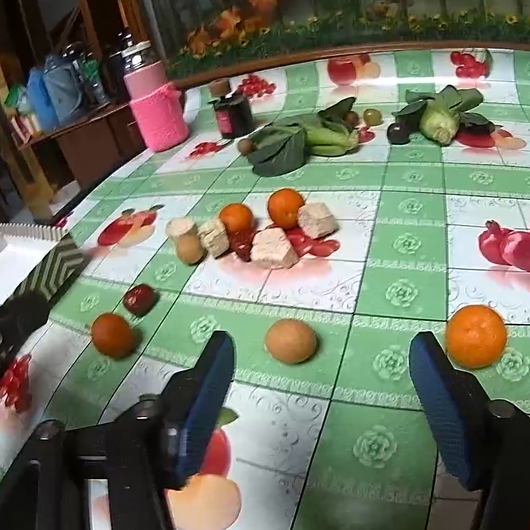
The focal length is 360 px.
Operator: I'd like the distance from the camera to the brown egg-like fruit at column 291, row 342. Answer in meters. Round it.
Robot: 0.19 meters
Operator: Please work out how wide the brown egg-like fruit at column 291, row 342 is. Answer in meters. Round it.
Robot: 0.03 meters
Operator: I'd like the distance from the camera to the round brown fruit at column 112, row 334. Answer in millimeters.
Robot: 206 millimeters
